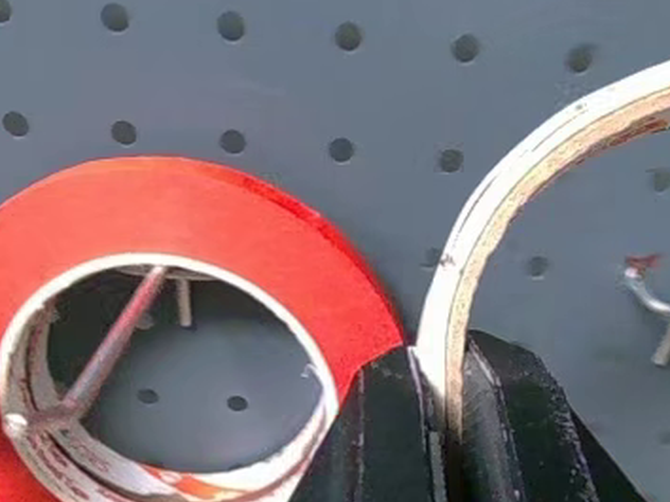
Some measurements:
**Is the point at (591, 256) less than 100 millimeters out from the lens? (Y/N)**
N

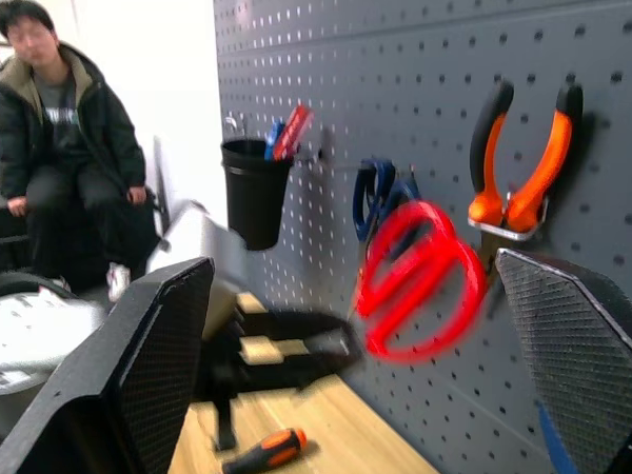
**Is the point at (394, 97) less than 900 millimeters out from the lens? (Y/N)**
Y

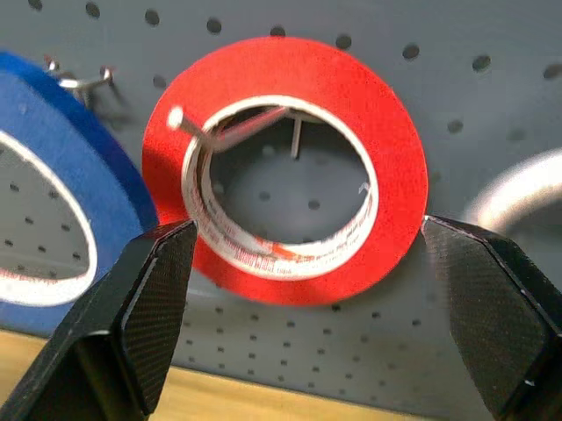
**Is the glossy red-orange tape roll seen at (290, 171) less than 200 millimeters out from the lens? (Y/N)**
Y

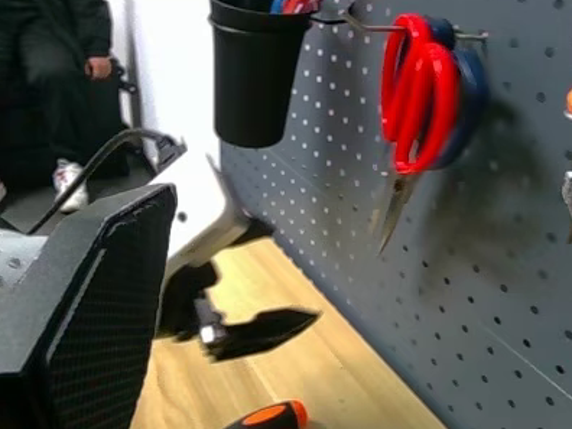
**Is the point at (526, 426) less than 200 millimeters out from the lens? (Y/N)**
N

